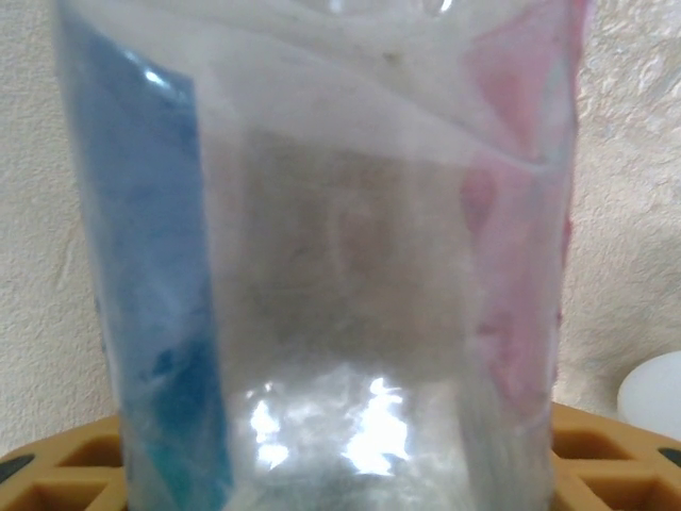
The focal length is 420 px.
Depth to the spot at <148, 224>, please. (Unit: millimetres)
~83 millimetres
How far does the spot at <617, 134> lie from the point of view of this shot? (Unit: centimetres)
~9.5 centimetres
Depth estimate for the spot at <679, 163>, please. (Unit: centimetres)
~9.8 centimetres
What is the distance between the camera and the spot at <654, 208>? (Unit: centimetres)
~10.0 centimetres
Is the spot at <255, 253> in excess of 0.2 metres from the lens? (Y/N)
N
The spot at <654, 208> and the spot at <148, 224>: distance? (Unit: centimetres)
~11.7 centimetres
